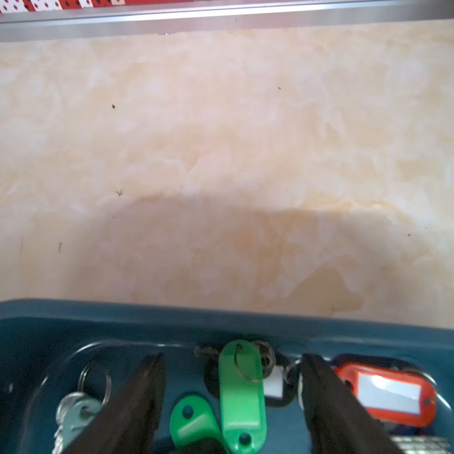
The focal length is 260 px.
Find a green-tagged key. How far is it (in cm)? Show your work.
Location: (240, 364)
Edges: (220, 398), (263, 395)
Apparent size = sqrt((263 - 220)^2 + (398 - 395)^2) = 43 px
True size ≈ 2.2 cm
Depth = focal length * true size / apparent size = 260 * 2.2 / 43 = 13.3 cm
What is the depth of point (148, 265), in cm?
15.6
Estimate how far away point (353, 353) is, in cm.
13.4
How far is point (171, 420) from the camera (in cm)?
12.9
